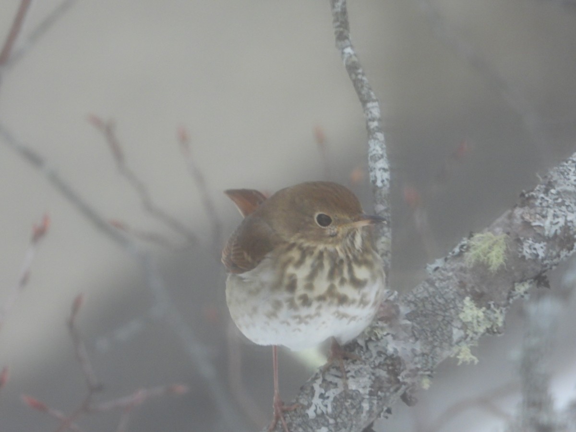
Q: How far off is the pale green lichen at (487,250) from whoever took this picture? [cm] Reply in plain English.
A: Roughly 44.8 centimeters from the viewpoint.
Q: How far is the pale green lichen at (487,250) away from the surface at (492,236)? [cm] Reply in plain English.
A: The distance is about 0.8 centimeters.
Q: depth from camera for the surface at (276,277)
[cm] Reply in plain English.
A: That's 48.1 centimeters.
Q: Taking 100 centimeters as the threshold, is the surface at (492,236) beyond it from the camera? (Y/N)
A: N
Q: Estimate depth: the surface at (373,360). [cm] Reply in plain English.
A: 45.0 centimeters.
